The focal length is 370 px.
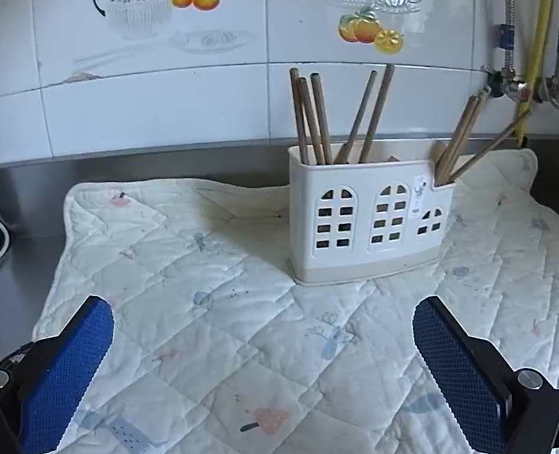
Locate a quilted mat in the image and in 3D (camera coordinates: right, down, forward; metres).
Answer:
(260, 373), at (-0.015, 0.128, 0.309)

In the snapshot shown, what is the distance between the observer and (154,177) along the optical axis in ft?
1.638

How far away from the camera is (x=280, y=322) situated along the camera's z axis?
366mm

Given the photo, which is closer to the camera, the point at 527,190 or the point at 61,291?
the point at 61,291

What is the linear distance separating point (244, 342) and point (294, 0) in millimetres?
420

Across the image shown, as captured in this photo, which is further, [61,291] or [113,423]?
[61,291]

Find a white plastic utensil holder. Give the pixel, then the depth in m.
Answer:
(369, 221), 0.388 m

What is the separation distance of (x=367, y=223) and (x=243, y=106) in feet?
0.790

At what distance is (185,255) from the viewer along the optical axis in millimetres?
464

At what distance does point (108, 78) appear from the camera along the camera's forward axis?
44.2 centimetres

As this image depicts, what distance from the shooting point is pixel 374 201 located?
1.234 feet

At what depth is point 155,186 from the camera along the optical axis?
49.2 centimetres

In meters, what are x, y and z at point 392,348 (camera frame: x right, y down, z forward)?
(0.106, 0.116, 0.329)

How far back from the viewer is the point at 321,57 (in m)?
0.473

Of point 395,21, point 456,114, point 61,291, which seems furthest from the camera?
point 456,114

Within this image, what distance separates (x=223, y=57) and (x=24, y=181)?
359 mm

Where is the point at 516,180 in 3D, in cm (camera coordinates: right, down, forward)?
(43.4, -7.5, 58.0)

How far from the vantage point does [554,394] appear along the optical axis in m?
0.061

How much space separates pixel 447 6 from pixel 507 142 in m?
0.256
